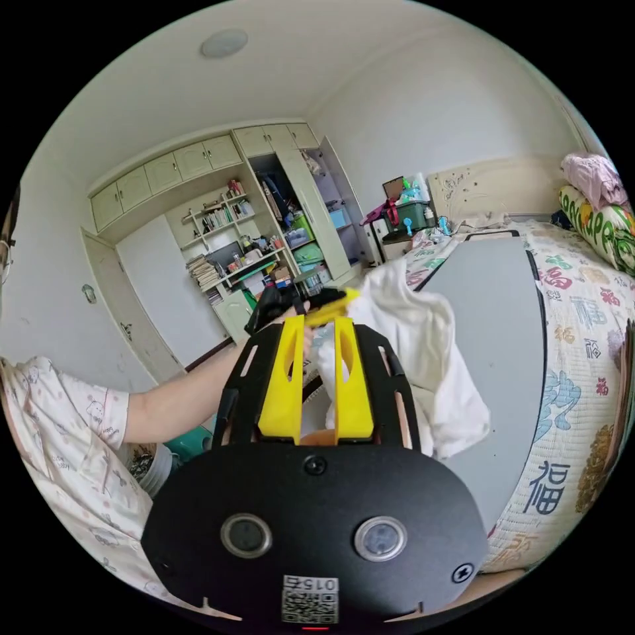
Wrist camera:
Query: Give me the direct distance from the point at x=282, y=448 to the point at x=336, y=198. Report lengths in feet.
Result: That's roughly 13.1 feet.
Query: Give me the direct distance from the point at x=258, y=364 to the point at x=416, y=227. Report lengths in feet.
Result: That's roughly 8.8 feet.
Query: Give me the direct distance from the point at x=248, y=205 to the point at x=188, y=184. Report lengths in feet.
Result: That's roughly 3.7 feet.
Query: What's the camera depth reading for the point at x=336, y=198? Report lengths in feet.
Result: Depth: 10.4 feet.
